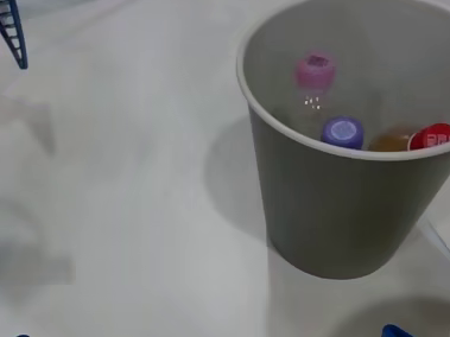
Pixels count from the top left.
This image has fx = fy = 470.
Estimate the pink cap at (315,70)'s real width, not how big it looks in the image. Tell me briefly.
Probably around 3.6 cm.
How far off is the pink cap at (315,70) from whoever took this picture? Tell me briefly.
44.3 cm, roughly.
